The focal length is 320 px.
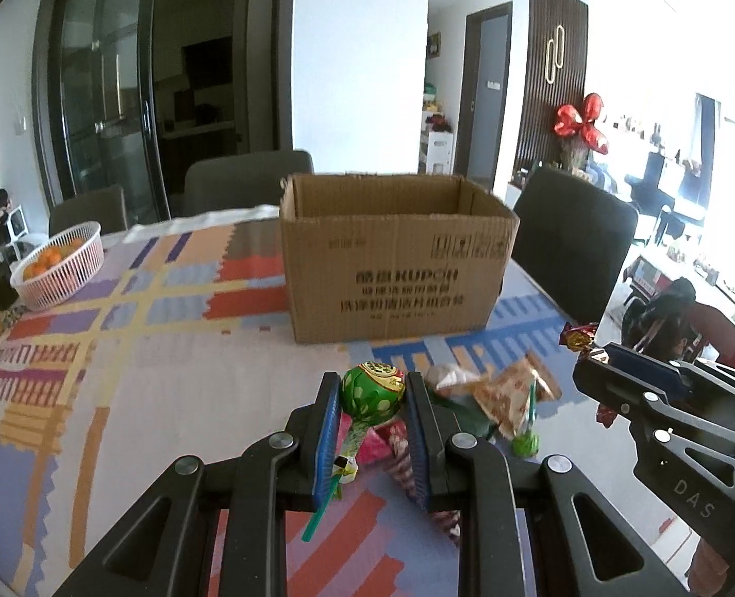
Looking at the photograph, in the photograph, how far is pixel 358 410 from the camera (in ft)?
0.353

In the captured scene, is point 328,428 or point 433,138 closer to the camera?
point 328,428

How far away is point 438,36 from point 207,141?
310.6 centimetres

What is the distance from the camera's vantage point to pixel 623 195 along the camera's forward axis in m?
2.578

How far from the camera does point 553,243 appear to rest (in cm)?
72.6

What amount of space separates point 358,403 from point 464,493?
0.176ft

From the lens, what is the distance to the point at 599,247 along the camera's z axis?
0.608 meters

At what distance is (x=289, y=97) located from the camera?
1.140 metres

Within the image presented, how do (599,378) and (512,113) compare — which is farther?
(512,113)

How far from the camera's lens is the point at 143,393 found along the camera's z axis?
10.68 inches

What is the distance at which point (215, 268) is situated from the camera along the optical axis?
47.5 centimetres

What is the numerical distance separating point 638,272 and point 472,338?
1957mm

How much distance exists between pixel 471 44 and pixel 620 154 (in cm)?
199.8

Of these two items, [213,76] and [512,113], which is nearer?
[512,113]

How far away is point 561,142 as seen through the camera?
210.4 cm

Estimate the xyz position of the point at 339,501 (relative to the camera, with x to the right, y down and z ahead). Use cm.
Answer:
(-2.2, 15.7, 20.8)

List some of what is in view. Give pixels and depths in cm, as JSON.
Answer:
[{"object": "green lollipop", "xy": [373, 394], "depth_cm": 10.7}, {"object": "table", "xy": [133, 363], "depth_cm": 30.2}, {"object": "open cardboard box", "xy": [396, 270], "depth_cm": 29.8}, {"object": "orange packet", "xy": [512, 394], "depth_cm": 25.9}]

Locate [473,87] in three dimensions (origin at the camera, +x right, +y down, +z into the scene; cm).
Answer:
(117.2, -234.9, 280.9)
